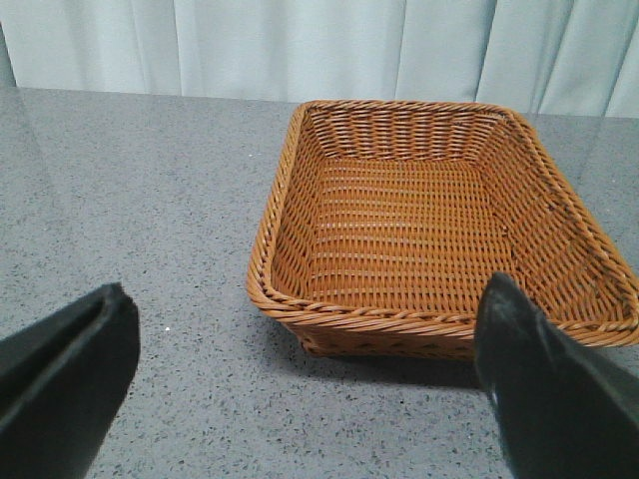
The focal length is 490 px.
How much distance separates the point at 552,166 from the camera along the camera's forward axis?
1.420ft

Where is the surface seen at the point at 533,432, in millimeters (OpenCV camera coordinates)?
(36, 36, 82)

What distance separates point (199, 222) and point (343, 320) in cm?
23.7

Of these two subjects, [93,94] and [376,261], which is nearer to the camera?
[376,261]

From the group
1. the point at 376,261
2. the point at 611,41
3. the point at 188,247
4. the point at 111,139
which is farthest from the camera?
the point at 611,41

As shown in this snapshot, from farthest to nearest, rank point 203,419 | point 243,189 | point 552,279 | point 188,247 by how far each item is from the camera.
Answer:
1. point 243,189
2. point 188,247
3. point 552,279
4. point 203,419

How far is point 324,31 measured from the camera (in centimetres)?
67.7

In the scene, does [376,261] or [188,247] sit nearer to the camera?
[376,261]

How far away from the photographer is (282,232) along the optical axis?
358 millimetres

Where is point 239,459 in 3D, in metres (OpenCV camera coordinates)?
(-0.045, 0.134, 0.273)

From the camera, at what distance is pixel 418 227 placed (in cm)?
44.9

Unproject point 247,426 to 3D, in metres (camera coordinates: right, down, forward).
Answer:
(-0.043, 0.123, 0.290)

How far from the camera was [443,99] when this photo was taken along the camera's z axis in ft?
2.332

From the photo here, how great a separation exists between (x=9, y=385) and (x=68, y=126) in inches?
25.89

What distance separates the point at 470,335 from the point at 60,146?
1.746ft

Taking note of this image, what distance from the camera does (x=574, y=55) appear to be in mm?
671

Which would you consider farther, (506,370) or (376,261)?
(376,261)

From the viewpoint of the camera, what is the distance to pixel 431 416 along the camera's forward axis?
0.299m

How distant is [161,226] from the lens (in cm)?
45.8

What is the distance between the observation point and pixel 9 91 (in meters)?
0.741

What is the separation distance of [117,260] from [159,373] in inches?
5.20

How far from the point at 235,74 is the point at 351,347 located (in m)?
0.513

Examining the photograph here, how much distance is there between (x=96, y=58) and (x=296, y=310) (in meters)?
0.603
